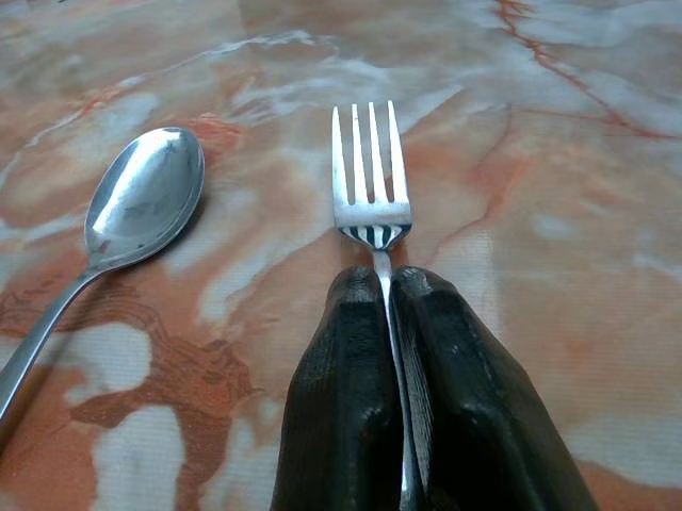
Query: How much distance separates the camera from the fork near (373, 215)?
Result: 13.8 centimeters
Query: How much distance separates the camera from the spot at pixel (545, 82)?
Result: 19.5 centimeters
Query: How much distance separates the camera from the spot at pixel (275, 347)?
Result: 11.4 centimeters
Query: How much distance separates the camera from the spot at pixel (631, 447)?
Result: 9.0 centimeters
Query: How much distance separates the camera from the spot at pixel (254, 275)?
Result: 13.2 centimeters
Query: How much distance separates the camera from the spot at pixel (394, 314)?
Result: 9.7 centimeters
